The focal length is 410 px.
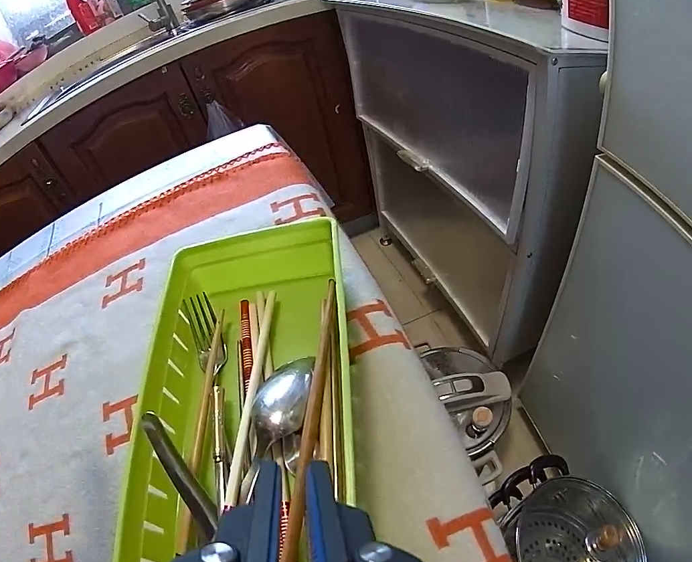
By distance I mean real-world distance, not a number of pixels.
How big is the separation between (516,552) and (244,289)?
0.512m

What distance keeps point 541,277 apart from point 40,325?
71.5cm

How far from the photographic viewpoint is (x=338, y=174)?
3.719 ft

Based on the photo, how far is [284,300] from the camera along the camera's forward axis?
0.942ft

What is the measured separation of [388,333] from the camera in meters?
0.259

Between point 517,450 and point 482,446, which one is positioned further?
point 517,450

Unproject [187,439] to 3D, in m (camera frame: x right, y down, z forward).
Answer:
(-0.095, 0.094, 0.220)

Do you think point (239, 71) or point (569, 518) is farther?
point (239, 71)

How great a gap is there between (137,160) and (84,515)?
867 mm

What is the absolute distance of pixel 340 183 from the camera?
115.3 cm

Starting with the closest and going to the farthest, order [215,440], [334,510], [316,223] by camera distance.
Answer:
[334,510] < [215,440] < [316,223]

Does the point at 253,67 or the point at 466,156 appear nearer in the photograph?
the point at 466,156

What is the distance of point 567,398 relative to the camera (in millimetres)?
620

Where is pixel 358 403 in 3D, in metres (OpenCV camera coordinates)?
(0.008, 0.069, 0.227)

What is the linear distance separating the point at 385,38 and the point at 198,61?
401mm

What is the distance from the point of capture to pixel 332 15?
0.826m

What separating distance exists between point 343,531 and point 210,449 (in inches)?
6.40

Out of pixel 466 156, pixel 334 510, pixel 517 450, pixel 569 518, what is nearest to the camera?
pixel 334 510

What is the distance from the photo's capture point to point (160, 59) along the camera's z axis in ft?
2.403

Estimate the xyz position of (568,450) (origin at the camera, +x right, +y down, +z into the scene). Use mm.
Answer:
(430, 289, 640)

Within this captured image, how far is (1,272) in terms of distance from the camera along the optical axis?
43.7cm

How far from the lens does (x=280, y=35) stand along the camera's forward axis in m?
0.820

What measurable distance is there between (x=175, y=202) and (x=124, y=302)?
142 millimetres
